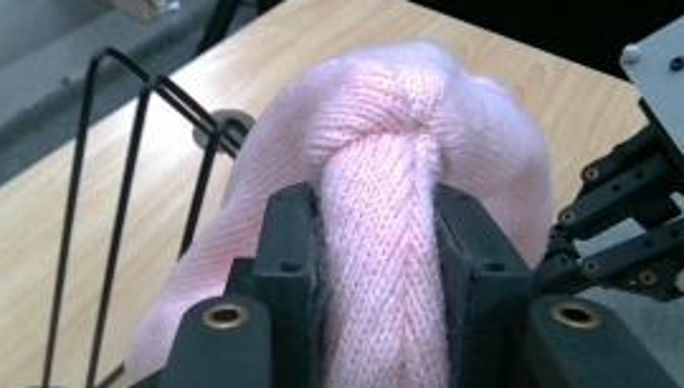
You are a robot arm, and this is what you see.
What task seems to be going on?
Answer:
Picking up or moving a knitted item
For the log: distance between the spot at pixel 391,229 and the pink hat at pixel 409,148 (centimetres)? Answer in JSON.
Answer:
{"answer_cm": 1.8}
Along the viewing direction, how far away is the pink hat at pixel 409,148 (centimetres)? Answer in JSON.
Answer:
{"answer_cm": 10.1}
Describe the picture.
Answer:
A black gripper holds a pink knitted item above a light wooden table, with a black wire rack on the left and another robotic gripper on the right.
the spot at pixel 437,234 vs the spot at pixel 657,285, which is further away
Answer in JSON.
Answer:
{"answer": "spot at pixel 657,285"}
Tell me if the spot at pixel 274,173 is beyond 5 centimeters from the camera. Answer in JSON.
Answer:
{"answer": true}
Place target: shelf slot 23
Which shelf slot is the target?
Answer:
Slot 23
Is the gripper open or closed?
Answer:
The gripper is partly closed, gripping fabric between its jaws.
